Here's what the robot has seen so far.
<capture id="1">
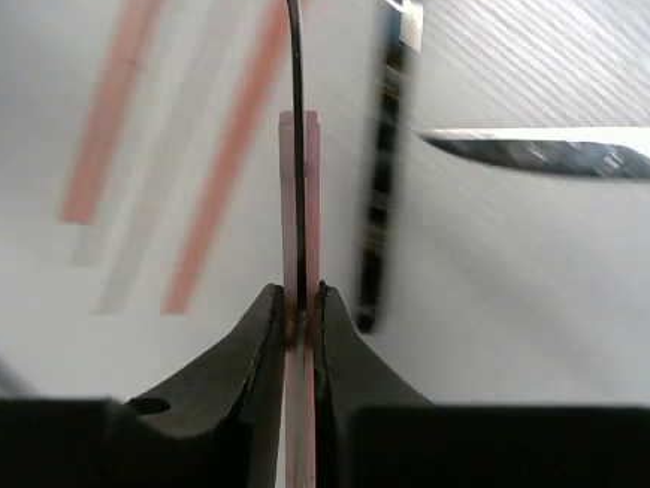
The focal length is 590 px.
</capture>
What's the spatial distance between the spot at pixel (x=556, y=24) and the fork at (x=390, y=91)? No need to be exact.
roughly 68 mm
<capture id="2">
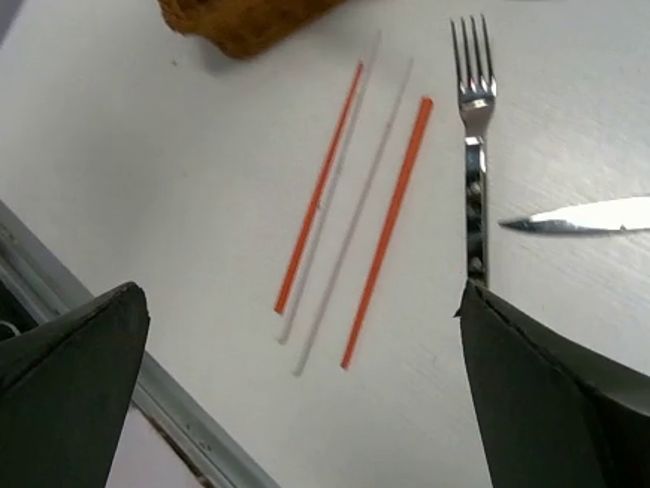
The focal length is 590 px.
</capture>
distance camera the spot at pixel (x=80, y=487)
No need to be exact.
roughly 112 mm
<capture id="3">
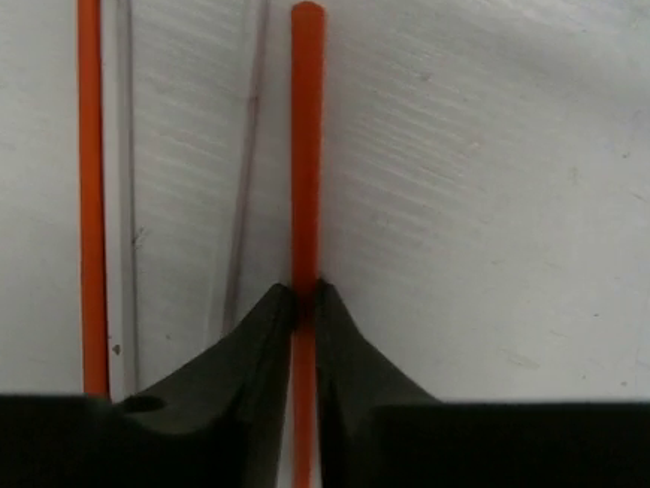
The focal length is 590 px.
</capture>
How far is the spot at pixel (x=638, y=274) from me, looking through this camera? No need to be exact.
roughly 144 mm
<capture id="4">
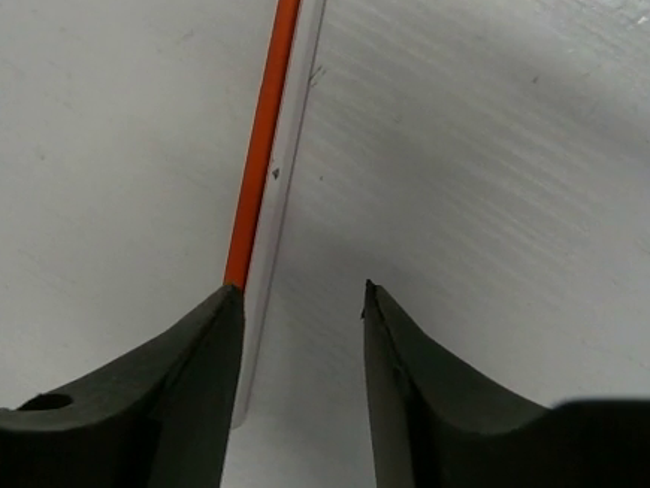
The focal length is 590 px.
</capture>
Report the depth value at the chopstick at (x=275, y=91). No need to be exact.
roughly 166 mm
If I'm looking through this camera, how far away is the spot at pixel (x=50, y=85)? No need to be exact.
roughly 183 mm
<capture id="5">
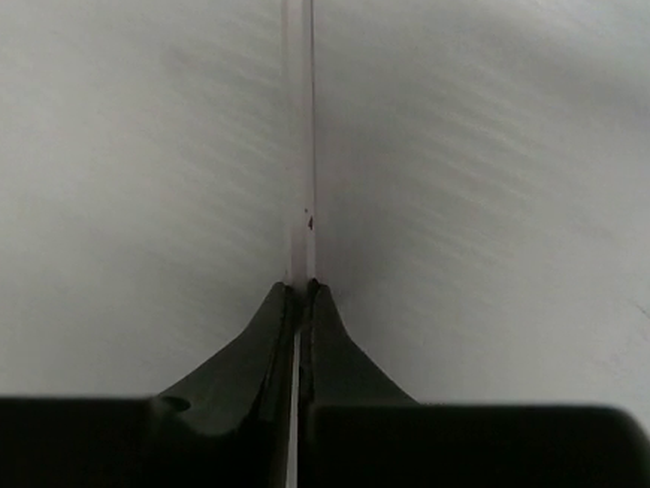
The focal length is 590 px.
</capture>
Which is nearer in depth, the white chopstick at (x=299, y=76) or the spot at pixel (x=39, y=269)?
the white chopstick at (x=299, y=76)
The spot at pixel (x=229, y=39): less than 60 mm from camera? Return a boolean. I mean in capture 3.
false
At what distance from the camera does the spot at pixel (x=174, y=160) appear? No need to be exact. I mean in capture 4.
roughly 182 mm
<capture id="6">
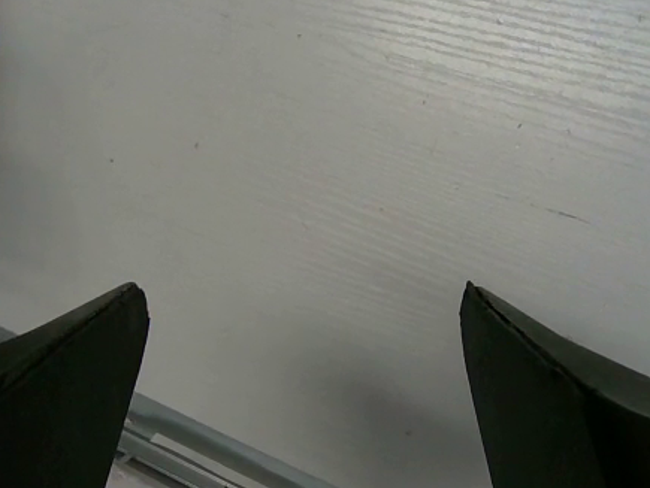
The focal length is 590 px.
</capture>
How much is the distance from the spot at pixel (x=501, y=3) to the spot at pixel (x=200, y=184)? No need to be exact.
roughly 158 mm
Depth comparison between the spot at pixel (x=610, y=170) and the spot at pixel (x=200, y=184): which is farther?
the spot at pixel (x=200, y=184)
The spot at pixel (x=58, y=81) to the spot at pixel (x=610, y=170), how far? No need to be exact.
roughly 270 mm
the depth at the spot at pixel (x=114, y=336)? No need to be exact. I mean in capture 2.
roughly 128 mm
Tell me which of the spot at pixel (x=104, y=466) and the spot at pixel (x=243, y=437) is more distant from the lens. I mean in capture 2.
the spot at pixel (x=243, y=437)
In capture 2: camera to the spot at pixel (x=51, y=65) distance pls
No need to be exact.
roughly 588 mm
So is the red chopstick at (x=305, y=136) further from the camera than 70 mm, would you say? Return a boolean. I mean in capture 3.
true
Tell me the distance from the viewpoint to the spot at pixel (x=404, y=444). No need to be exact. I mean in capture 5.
roughly 33 mm
